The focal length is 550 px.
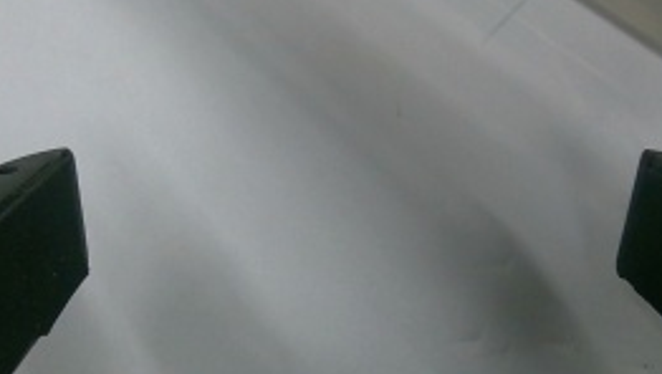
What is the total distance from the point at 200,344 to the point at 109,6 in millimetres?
86

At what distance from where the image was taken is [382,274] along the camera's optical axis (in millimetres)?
112

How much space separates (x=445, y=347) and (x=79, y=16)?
0.115 m

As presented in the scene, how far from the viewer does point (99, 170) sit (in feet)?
0.389

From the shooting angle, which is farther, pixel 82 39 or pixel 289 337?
pixel 82 39

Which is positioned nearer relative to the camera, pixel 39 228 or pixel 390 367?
pixel 39 228

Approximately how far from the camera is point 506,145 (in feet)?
0.401

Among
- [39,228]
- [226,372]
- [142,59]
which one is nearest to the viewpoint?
[39,228]

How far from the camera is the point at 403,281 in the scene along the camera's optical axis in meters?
0.112

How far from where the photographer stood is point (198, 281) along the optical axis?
0.111 m

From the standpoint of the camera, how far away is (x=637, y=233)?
88mm

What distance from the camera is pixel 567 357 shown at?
108 millimetres

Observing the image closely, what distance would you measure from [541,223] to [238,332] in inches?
2.59

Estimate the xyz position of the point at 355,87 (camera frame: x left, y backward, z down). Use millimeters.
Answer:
(-5, -127, -23)

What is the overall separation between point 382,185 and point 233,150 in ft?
0.110

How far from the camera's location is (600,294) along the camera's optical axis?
11.2cm

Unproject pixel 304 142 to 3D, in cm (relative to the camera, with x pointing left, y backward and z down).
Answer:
(0.6, -12.2, -1.0)

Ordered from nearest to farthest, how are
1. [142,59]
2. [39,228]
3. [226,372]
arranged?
1. [39,228]
2. [226,372]
3. [142,59]

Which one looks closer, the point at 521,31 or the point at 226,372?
the point at 226,372

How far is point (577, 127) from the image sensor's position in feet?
0.406

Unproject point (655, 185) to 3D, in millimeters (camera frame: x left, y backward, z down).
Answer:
(-48, -83, 0)

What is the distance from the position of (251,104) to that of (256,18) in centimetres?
2.4
